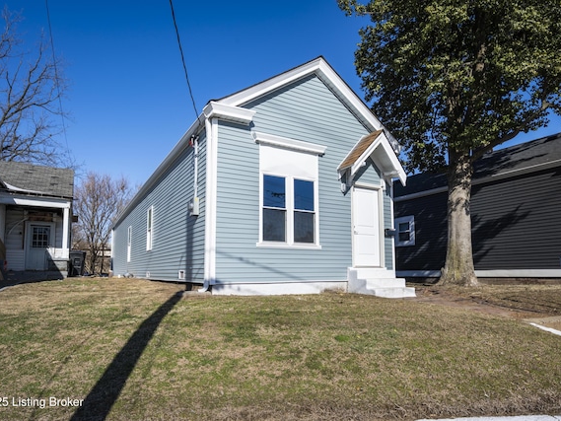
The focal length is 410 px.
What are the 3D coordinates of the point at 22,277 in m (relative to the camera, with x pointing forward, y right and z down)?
(15.34, -9.60, 2.49)

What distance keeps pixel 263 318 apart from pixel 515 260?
12513mm

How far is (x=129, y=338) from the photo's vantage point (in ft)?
16.4

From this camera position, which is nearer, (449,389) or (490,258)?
(449,389)

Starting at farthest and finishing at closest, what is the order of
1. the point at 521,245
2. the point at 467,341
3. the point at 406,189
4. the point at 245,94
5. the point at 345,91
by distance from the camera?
the point at 406,189, the point at 521,245, the point at 345,91, the point at 245,94, the point at 467,341

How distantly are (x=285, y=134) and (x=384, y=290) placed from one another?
4.25 meters

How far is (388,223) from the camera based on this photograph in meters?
11.0

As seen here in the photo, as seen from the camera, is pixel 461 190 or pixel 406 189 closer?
pixel 461 190

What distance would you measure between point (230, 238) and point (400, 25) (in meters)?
9.34

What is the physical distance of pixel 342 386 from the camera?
4.09m

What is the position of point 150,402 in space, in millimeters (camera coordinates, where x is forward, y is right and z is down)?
(3586, -1136, 1679)

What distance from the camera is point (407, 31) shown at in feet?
43.9

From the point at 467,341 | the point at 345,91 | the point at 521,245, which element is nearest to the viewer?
the point at 467,341

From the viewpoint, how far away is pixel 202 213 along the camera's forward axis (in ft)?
28.6

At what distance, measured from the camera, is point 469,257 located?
12.0 meters

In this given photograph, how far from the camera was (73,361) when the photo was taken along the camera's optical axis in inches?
170

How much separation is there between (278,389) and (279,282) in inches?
197

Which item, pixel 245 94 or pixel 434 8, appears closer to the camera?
pixel 245 94

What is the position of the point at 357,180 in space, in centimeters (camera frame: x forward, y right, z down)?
(1059, 200, -77)

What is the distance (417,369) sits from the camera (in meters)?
4.57

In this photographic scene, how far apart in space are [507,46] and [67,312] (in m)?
12.7

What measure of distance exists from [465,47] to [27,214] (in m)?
17.7

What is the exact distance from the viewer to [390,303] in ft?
26.4
